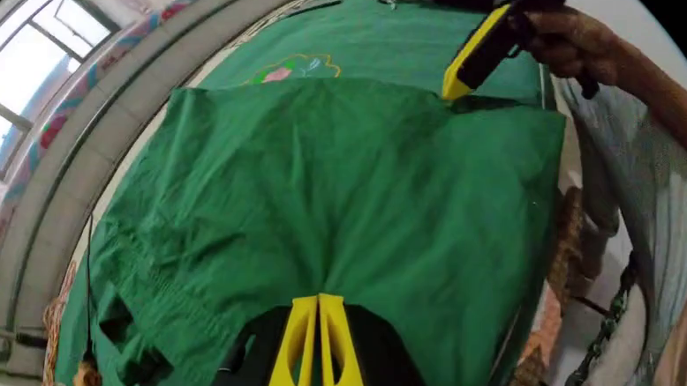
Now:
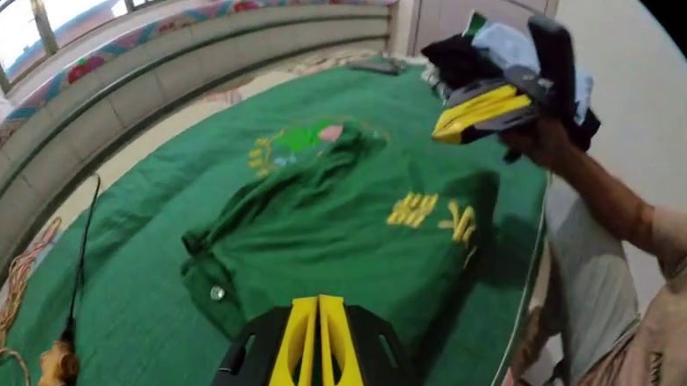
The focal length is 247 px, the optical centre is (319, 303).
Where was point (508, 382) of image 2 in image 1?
[548, 310]
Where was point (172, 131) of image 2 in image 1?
[142, 147]
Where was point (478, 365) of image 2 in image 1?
[489, 287]
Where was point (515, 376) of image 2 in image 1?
[561, 296]
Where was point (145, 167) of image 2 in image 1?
[122, 188]
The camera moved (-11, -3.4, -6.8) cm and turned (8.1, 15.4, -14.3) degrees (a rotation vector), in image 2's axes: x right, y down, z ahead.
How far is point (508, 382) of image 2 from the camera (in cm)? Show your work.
In image 1: (548, 310)
Lens distortion: too large to triangulate
Depth ≈ 25.5 cm
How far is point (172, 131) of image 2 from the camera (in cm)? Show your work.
In image 1: (142, 147)
Lens distortion: too large to triangulate
Depth ≈ 50.4 cm
